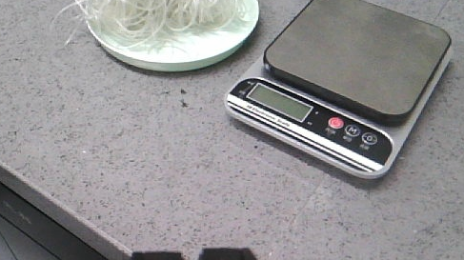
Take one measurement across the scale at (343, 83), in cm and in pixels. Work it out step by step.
Actual size: about 14.1 cm
Edge pixels: (273, 41), (419, 113)
Size in the image = sqrt((419 - 273)^2 + (113 - 41)^2) = 163 px
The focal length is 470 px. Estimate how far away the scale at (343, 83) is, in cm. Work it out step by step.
Depth = focal length * actual size / size in the image = 470 * 14.1 / 163 = 40.7 cm
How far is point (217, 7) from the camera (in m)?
0.481
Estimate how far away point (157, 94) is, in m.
0.446
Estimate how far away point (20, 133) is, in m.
0.415
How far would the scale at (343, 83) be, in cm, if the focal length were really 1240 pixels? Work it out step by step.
Depth = focal length * actual size / size in the image = 1240 * 14.1 / 163 = 107.3 cm
